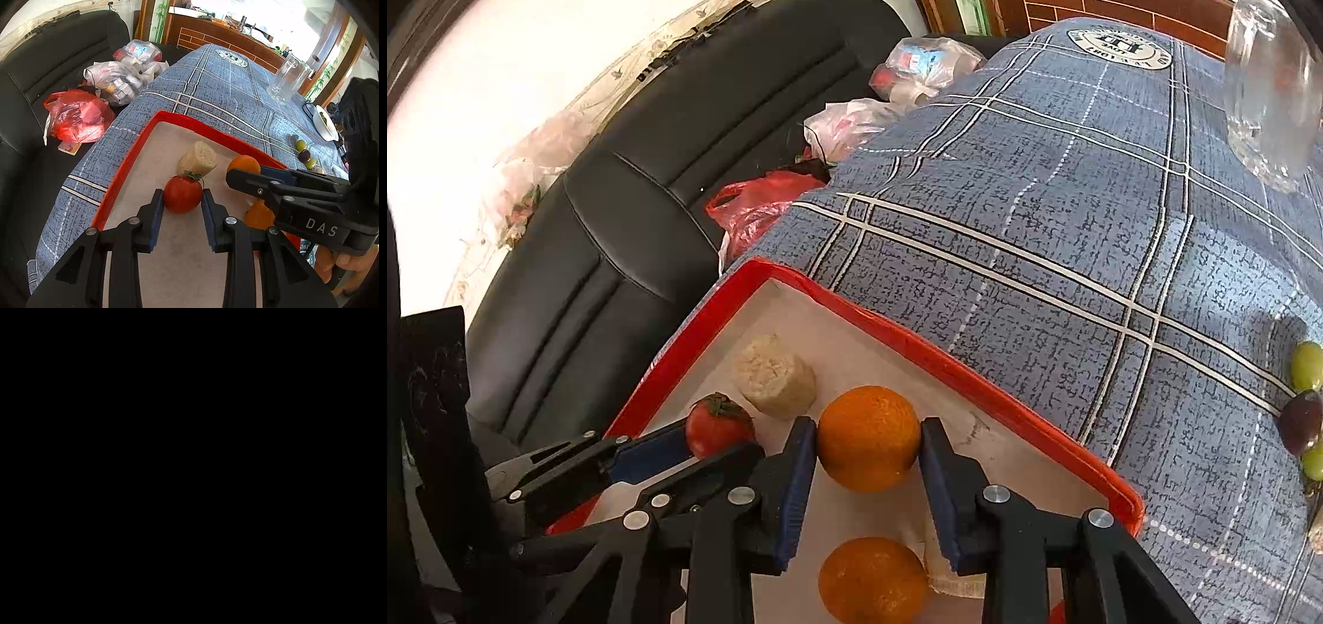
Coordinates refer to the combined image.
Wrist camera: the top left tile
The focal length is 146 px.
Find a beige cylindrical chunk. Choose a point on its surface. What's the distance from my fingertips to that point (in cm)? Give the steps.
Where the fingertips would meet: at (181, 193), depth ~ 13.1 cm
Beige cylindrical chunk: at (197, 161), depth ~ 12.1 cm
Forward = object depth - fingertip depth = 12.1 - 13.1 = -1.0 cm
Right of the fingertips ~ 1.3 cm
Down from the fingertips ~ -3.0 cm
Distance = sqrt(forward**2 + right**2 + down**2) = sqrt((-1.0)**2 + 1.3**2 + (-3.0)**2) = 3.4 cm
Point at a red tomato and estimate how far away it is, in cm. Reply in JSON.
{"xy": [182, 194], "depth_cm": 10.4}
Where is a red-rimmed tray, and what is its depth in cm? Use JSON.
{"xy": [132, 156], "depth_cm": 12.0}
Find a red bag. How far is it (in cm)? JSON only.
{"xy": [78, 116], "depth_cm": 40.0}
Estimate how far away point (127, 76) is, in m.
0.544
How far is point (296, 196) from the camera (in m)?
0.067
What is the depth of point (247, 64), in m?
0.407
